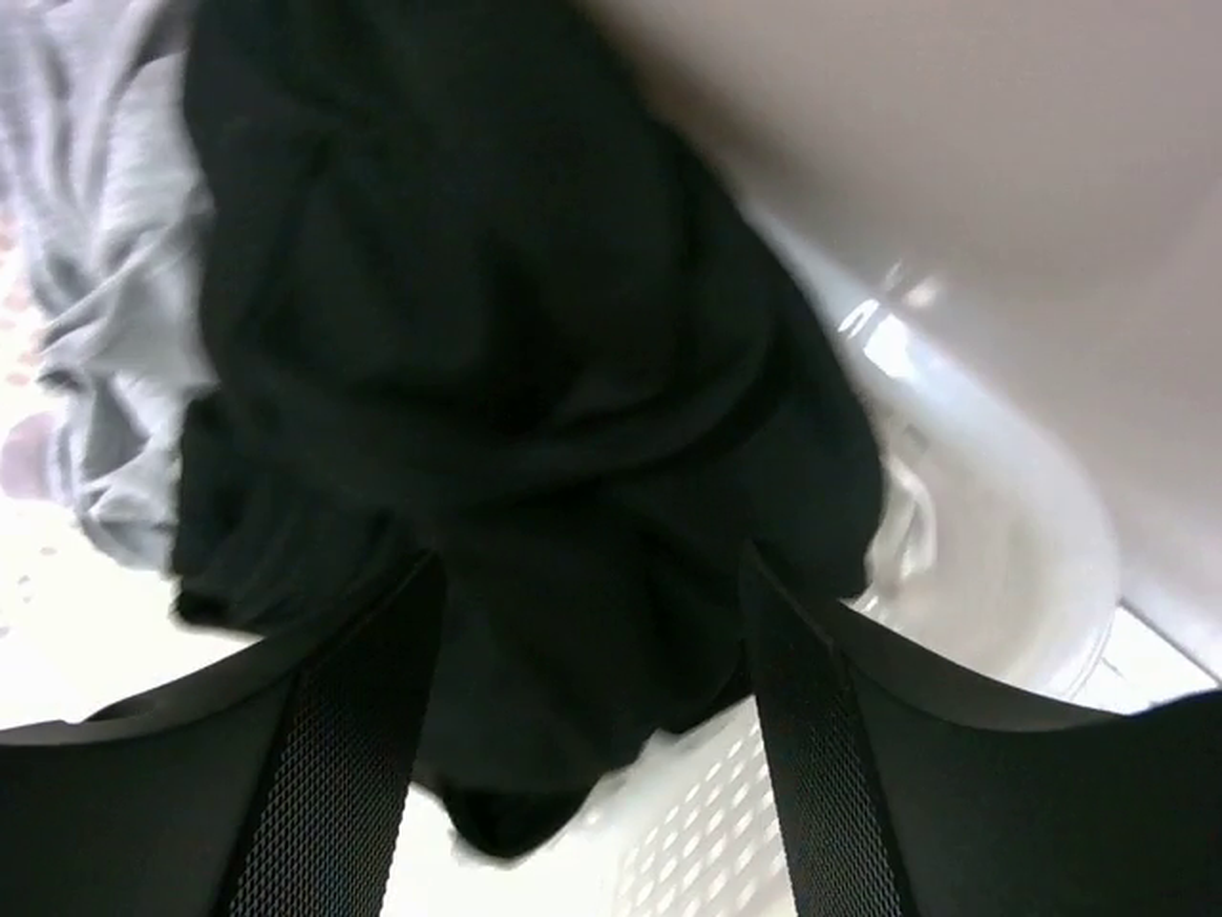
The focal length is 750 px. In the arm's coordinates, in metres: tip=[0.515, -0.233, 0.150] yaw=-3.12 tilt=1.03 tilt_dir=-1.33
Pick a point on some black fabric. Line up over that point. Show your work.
Black fabric: pixel (503, 329)
Going straight down, the gripper lands at: (610, 561)
Offset right in the image: about -0.012 m
Offset up in the image: about 0.045 m
Image right, in the arm's axes = (cos(yaw), sin(yaw)) = (cos(-3.12), sin(-3.12)) = (-1.000, -0.022)
Image up, in the arm's axes = (-sin(yaw), cos(yaw)) = (0.022, -1.000)
Move = offset right * image right + offset up * image up = -0.012 * (-1.000, -0.022) + 0.045 * (0.022, -1.000) = (0.013, -0.045) m
New position = tip + move = (0.515, -0.233) + (0.013, -0.045) = (0.528, -0.278) m
Distance to move = sqrt(0.013^2 + (-0.045)^2) = 0.047 m
Lined up before the move (within 0.02 m)? 0.047 >= 0.02, so no
